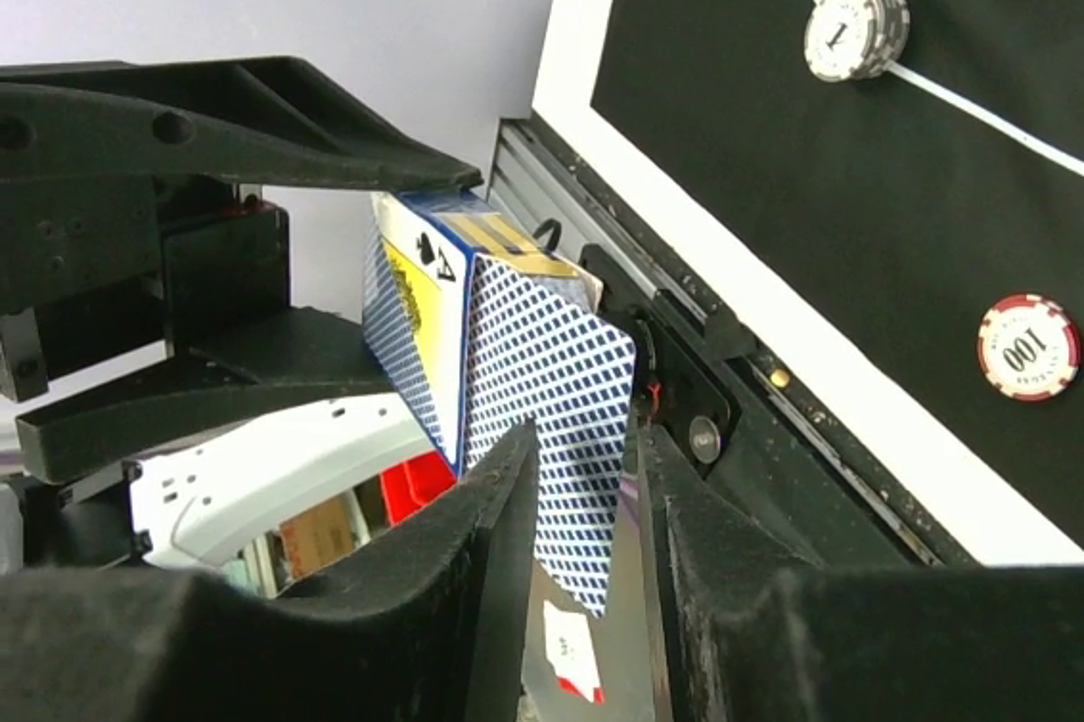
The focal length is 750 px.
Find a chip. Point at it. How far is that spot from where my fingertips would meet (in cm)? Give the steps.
Where the fingertips would meet: at (587, 440), depth ≈ 14.9 cm
Chip: at (1027, 336), depth ≈ 29.5 cm
Forward = object depth - fingertip depth = 29.5 - 14.9 = 14.6 cm
Right of the fingertips ≈ 16.8 cm
Down from the fingertips ≈ -2.2 cm
Total distance = sqrt(forward^2 + right^2 + down^2) = sqrt(14.6^2 + 16.8^2 + (-2.2)^2) = 22.4 cm
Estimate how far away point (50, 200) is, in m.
0.190
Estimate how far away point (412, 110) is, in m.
0.653
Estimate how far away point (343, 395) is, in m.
0.245
